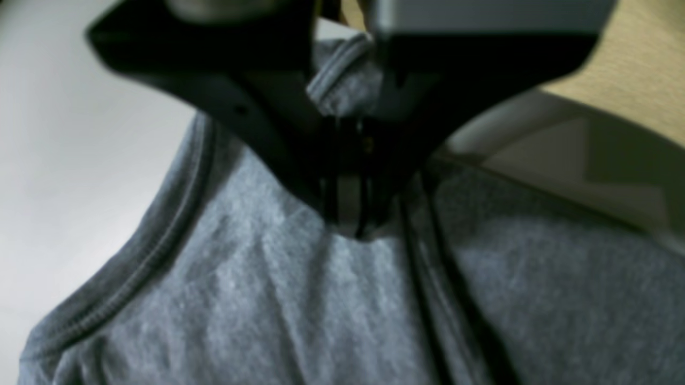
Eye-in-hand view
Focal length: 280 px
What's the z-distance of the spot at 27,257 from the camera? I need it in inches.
approx. 5.5 inches
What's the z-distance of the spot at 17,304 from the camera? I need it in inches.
approx. 5.1 inches
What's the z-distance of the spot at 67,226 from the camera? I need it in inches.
approx. 5.7 inches
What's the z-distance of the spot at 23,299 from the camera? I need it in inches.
approx. 5.2 inches
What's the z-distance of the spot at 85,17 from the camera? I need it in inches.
approx. 10.1 inches
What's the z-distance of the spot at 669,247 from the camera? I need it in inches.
approx. 3.3 inches
